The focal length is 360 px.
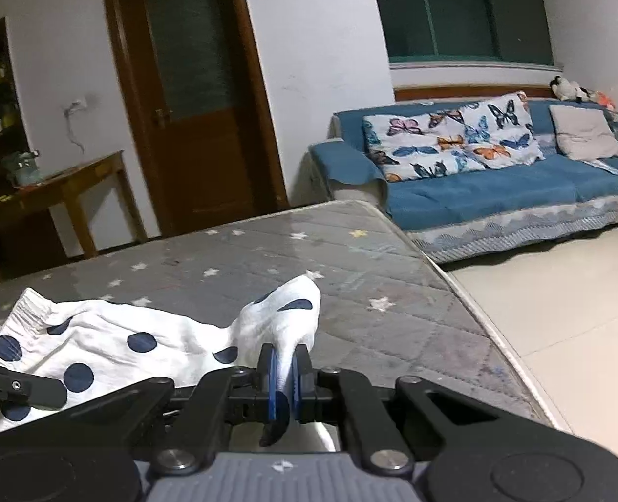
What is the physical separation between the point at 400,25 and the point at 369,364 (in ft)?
9.86

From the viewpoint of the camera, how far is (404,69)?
240.0 centimetres

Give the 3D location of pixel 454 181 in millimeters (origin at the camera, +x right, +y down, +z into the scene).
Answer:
(708, -337, 1632)

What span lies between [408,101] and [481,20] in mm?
1348

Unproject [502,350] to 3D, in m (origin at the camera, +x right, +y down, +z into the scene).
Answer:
(0.148, 0.073, 0.237)

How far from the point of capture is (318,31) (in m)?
1.87

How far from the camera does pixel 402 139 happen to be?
188.8 centimetres

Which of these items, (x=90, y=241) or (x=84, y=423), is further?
(x=90, y=241)

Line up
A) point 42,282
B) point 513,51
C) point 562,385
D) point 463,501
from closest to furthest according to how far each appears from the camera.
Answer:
point 463,501 < point 42,282 < point 562,385 < point 513,51

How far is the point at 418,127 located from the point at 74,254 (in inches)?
96.77

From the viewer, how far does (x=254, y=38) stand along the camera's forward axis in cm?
183.3

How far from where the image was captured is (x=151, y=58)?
2.00 metres

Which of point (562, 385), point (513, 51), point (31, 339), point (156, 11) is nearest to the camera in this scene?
point (31, 339)

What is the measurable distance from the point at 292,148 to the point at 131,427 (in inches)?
86.43

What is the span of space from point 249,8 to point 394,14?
131.4 cm

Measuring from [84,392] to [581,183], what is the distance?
6.879ft

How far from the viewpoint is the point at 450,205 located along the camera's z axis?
1.43 meters

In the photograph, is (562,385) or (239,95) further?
(239,95)

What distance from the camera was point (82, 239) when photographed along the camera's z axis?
1.44 meters

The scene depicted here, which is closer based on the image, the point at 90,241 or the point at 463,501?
the point at 463,501

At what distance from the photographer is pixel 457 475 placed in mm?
48

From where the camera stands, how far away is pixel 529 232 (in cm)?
148.8

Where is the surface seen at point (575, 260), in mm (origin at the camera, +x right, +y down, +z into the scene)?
(1326, 29, 1430)
